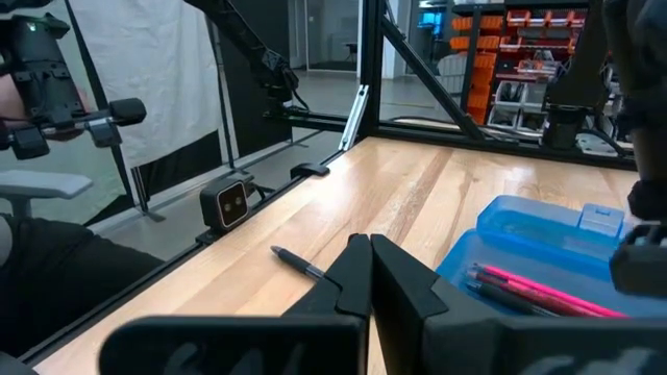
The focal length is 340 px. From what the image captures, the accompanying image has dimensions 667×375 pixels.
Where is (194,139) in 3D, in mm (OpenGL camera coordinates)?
(-999, 348, -2419)

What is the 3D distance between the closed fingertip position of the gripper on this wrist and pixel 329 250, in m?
0.254

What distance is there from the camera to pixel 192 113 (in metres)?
2.366

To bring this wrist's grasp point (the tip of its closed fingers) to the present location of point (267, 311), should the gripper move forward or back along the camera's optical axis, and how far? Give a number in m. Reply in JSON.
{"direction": "forward", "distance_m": 0.170}

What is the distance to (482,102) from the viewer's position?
2.417 meters

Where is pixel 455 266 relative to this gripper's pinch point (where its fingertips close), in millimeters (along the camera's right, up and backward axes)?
(99, -52, -197)

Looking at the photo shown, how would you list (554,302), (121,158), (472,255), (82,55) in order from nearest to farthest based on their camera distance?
1. (554,302)
2. (472,255)
3. (82,55)
4. (121,158)

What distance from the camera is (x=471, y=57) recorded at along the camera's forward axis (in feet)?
7.854

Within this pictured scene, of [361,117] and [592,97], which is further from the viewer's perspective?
[361,117]

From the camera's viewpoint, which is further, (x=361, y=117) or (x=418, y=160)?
(x=361, y=117)

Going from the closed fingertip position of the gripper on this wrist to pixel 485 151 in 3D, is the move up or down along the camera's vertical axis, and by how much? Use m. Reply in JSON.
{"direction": "up", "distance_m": 0.087}

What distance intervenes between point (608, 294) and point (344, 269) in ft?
1.000

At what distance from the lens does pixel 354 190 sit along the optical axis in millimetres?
495

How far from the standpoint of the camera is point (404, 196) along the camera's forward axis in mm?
474

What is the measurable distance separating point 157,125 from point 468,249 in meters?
2.241

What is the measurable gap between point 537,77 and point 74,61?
2.502 meters

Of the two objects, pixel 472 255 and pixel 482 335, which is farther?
pixel 472 255

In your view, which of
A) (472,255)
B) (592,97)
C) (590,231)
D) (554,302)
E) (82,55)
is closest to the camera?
(554,302)

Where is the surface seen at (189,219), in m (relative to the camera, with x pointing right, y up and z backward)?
(-0.892, -0.193, -2.082)

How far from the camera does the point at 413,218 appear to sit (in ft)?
1.375

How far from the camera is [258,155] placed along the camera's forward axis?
3.094m

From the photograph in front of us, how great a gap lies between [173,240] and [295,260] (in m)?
1.787

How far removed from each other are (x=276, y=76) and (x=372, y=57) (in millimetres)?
250

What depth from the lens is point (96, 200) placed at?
1.908m

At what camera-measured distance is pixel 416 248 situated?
0.361 m

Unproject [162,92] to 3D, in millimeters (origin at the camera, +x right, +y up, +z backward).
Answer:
(-1080, 600, -2118)
